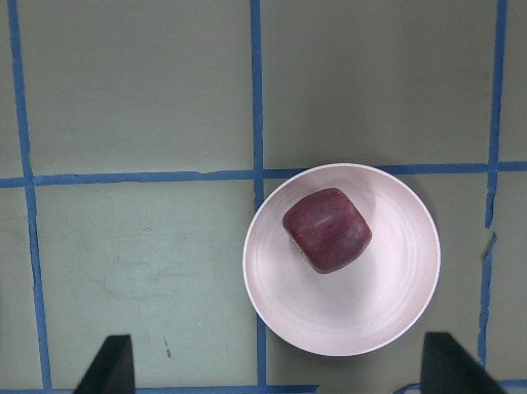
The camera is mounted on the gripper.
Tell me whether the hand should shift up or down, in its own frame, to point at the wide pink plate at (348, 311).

Down.

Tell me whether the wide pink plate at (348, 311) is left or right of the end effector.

Right.

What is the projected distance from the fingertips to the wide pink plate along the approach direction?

Roughly 333 mm.

